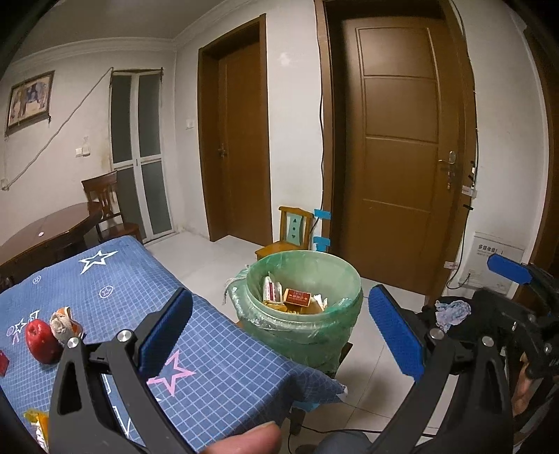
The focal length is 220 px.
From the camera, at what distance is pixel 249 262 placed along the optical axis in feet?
6.271

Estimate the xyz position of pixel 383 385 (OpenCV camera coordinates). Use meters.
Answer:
(0.475, 0.722, 0.736)

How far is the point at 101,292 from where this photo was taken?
33.3 cm

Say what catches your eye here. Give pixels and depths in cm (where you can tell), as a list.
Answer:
- small yellow chair (289, 238): 159.0 cm
- red apple (40, 341)
- orange packet (38, 424)
- blue star-patterned table (115, 290): 34.8 cm
- green bag (303, 310)
- crumpled wrapper (63, 323)

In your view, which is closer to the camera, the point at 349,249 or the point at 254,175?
the point at 349,249

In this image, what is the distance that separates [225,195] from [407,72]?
2.047m

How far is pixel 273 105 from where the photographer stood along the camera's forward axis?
1.349 m

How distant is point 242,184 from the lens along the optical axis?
2.040 meters

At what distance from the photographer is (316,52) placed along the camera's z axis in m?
1.024

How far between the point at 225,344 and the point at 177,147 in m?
2.551

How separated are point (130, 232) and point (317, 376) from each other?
78.31 inches

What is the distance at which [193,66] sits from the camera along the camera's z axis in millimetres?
1655

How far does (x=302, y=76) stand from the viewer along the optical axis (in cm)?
114.9

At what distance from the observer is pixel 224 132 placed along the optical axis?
1967mm

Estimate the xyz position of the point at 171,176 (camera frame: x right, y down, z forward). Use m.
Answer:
(-1.339, -0.664, 2.296)

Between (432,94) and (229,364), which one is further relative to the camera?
(432,94)

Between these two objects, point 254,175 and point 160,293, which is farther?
point 254,175

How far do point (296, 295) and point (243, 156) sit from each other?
5.726 ft
